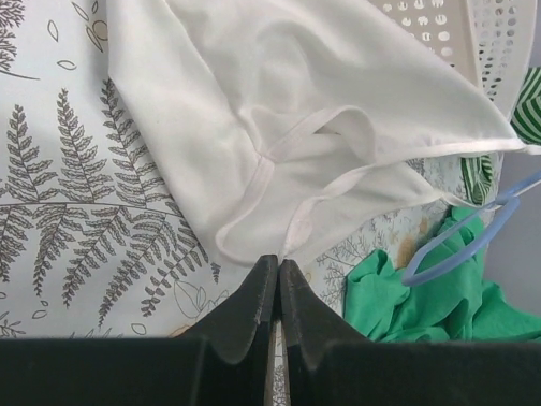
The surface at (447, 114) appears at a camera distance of 25.8cm.
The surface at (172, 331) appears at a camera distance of 20.9cm.
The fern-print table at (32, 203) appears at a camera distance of 15.5cm.
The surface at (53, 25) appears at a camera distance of 15.8cm.
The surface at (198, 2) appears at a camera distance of 19.0cm.
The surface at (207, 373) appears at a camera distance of 3.3cm.
